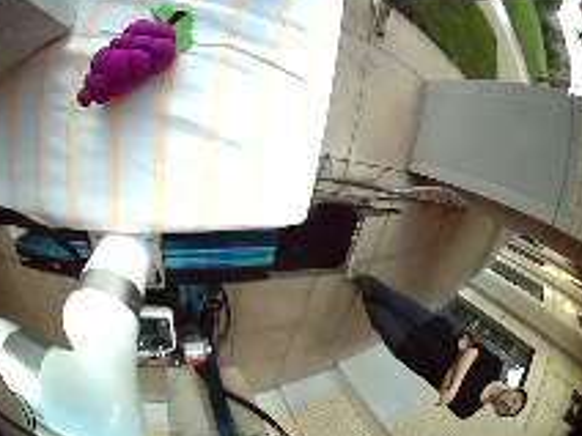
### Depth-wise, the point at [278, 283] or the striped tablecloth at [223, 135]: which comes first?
the striped tablecloth at [223, 135]

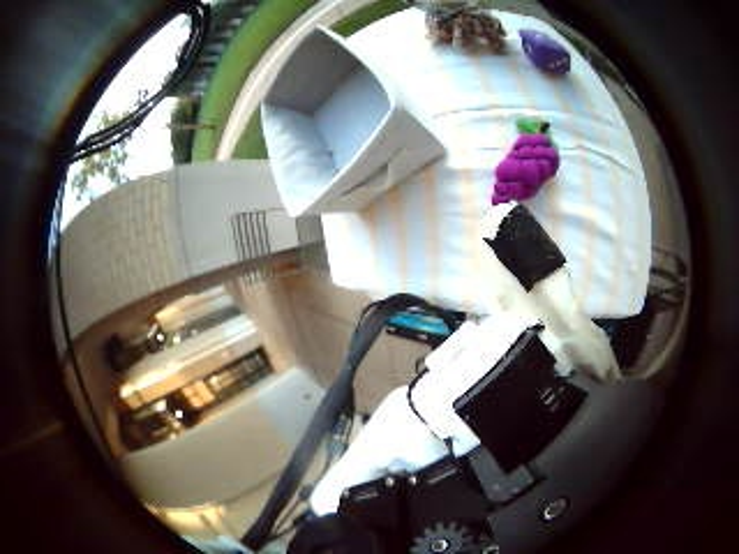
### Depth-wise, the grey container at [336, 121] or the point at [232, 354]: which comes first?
the grey container at [336, 121]

